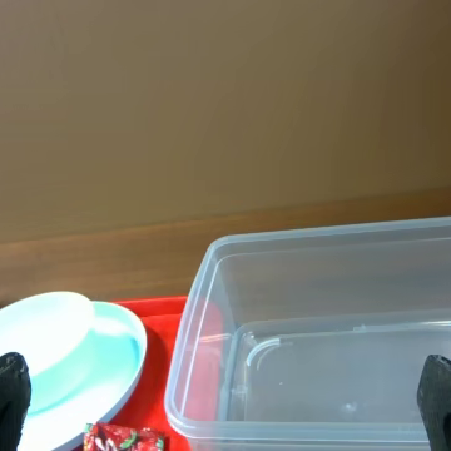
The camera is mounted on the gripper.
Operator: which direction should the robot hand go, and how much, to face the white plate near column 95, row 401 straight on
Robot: Aligning the claw with the white plate in the gripper's frame takes 10.4 cm to the left and 19.4 cm down.
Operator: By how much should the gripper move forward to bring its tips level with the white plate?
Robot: In the pointing direction, the distance still to close between the jaws and the white plate is 16.5 cm.
